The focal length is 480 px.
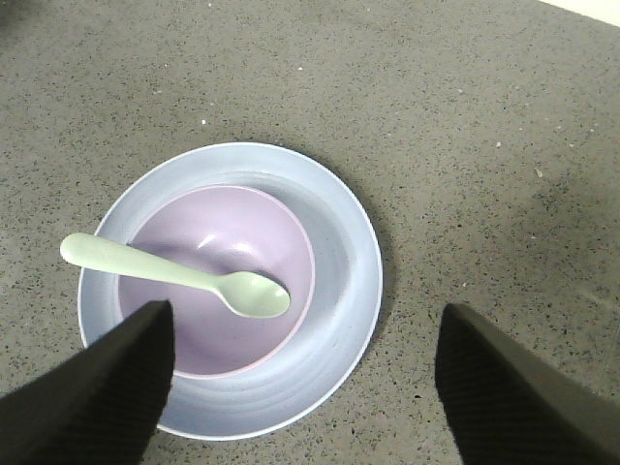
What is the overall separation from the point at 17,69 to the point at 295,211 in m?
0.338

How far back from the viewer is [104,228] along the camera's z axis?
376mm

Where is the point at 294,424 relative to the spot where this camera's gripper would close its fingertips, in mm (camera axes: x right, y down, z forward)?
(-11, 113, 213)

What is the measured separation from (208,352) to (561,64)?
1.348ft

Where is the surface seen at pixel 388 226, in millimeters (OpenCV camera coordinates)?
(65, 7, 395)

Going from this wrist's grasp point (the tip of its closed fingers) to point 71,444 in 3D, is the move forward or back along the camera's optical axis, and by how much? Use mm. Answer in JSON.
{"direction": "back", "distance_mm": 51}

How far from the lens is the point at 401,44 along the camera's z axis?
481 millimetres

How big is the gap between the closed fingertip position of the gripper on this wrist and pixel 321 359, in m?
0.233

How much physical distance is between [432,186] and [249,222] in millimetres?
159

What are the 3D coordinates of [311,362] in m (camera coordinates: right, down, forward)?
(0.001, 0.103, 0.343)

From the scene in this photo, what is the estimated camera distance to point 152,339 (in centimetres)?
10.2

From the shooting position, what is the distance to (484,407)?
0.095 m

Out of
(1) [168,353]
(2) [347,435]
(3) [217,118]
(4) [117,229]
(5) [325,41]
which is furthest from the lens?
(5) [325,41]

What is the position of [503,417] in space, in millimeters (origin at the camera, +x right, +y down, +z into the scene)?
(35, 36, 87)

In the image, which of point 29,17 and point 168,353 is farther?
point 29,17

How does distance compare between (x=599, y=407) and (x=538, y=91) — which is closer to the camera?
(x=599, y=407)

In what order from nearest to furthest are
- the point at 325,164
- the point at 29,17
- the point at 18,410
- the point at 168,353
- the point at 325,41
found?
the point at 18,410
the point at 168,353
the point at 325,164
the point at 325,41
the point at 29,17

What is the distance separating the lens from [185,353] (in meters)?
0.324

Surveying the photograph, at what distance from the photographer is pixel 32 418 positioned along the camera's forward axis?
6.8cm

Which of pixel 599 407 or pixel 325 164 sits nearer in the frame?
pixel 599 407

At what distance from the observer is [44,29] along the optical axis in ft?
1.699

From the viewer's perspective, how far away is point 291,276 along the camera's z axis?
0.352 m

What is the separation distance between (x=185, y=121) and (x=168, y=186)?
0.269ft

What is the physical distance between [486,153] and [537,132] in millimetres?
51

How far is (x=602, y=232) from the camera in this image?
386 mm

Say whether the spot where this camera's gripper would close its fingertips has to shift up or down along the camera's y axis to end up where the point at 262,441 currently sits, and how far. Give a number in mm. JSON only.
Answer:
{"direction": "down", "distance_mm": 123}

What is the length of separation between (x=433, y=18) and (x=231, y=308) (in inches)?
14.17
